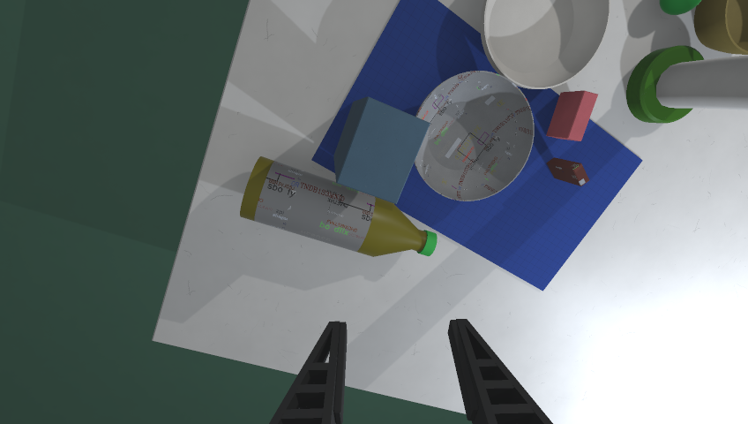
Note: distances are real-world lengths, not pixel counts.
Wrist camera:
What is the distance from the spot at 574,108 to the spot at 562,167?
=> around 6.9 centimetres
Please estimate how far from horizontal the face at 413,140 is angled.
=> around 0 degrees
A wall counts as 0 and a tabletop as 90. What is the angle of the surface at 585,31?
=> around 42 degrees
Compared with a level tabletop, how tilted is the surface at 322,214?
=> around 8 degrees
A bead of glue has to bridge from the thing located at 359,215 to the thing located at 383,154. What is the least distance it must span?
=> around 2.2 centimetres
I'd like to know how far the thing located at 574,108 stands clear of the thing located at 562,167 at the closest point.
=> around 2.4 centimetres
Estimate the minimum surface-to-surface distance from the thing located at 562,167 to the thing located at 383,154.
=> around 21.2 centimetres
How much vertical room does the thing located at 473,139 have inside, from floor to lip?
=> around 4.0 centimetres
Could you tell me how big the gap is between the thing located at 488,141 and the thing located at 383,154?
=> around 1.5 centimetres
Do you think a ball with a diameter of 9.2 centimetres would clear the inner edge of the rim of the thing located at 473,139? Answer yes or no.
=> yes
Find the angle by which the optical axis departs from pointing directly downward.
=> around 18 degrees
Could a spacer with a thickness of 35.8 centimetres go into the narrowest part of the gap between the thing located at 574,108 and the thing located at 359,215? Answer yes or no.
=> no
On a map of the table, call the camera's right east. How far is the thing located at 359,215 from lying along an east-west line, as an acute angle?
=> around 21 degrees
